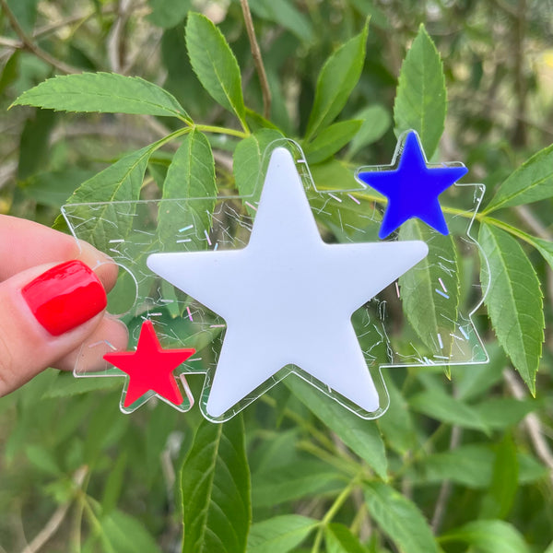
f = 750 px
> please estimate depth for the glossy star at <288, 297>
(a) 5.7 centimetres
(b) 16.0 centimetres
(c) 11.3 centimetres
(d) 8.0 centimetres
b
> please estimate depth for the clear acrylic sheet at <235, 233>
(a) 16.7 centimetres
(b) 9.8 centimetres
a
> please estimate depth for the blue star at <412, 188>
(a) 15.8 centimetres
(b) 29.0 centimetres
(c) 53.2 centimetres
a
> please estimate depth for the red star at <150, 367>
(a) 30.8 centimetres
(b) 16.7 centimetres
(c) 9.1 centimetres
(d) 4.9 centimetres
b
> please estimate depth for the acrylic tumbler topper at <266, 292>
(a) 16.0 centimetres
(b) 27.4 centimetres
a
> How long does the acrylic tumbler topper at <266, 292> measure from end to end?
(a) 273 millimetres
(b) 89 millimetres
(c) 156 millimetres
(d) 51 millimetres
b
